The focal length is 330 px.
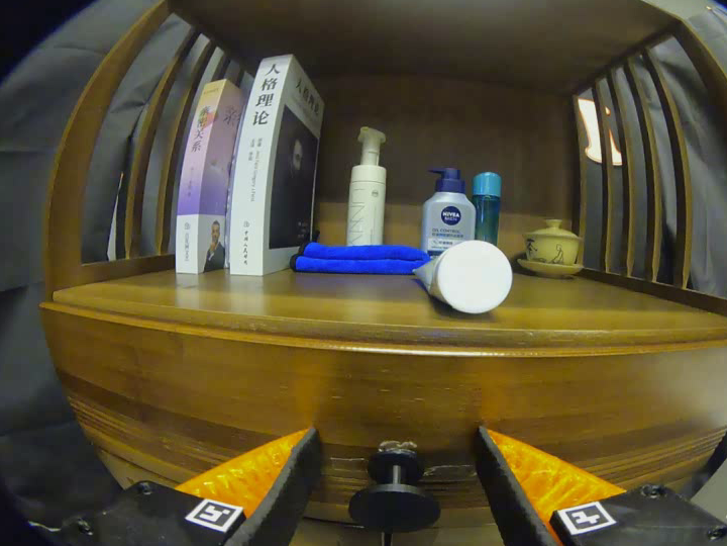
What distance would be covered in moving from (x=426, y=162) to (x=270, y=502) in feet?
1.640

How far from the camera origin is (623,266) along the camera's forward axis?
311mm

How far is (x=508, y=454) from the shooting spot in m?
0.102

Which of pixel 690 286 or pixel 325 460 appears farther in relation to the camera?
pixel 690 286

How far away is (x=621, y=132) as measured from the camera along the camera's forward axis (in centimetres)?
28.8

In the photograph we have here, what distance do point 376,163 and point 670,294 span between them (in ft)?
1.231

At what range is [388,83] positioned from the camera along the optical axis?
1.540ft

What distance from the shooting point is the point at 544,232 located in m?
0.372

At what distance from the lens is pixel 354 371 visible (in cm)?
13.2

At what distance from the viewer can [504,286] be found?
0.484ft

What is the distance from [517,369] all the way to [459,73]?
0.541 meters

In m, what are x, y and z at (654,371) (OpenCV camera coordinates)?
(0.151, 0.056, 0.115)

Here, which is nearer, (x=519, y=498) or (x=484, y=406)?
(x=519, y=498)

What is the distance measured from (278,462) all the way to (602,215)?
0.472m

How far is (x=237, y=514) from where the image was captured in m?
0.061

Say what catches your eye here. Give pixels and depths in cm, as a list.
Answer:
- white pump bottle [366,192]: 38.4 cm
- blue-capped pump bottle [449,209]: 35.9 cm
- small lidded teacup [552,249]: 35.9 cm
- white tube [468,276]: 15.1 cm
- countertop [320,311]: 15.7 cm
- dark round knob [393,493]: 9.3 cm

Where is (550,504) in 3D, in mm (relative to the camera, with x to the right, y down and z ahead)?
(54, 79, 63)

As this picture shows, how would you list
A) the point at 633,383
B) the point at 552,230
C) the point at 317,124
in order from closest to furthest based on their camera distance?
the point at 633,383 < the point at 552,230 < the point at 317,124
